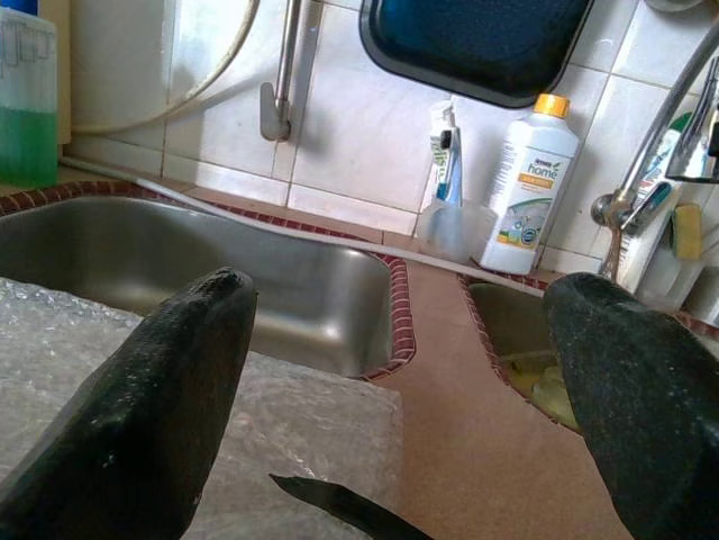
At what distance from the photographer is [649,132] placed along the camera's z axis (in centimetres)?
57.9

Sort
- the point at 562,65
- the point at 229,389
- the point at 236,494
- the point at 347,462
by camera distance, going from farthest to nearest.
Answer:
the point at 562,65 → the point at 347,462 → the point at 236,494 → the point at 229,389

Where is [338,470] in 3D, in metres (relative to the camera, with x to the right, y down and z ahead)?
(-0.008, 0.093, 0.201)

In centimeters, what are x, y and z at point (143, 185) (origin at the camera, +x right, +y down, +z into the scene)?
(-28.3, -10.3, 59.8)

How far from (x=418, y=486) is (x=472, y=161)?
0.502 meters

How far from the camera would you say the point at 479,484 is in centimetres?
23.6

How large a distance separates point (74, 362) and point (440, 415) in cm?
20.7

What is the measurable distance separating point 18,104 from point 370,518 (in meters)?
0.526

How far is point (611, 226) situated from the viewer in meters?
0.601

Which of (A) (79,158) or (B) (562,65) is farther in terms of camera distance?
(A) (79,158)

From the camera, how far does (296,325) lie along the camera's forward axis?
62.2cm

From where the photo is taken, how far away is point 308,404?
9.34 inches

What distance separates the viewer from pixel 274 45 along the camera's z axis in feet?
1.975

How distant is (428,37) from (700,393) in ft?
1.896

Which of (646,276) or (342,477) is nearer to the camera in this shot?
(342,477)

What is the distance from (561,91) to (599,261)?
249mm

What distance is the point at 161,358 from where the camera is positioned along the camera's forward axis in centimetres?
6.4

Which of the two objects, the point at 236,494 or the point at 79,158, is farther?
the point at 79,158

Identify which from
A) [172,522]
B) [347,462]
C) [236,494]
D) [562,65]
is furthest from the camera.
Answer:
[562,65]

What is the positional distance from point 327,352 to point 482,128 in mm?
370

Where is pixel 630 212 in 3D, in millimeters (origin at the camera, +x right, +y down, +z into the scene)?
(353, -65, 579)

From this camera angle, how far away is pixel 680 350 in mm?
67

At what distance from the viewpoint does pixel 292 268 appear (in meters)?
0.605
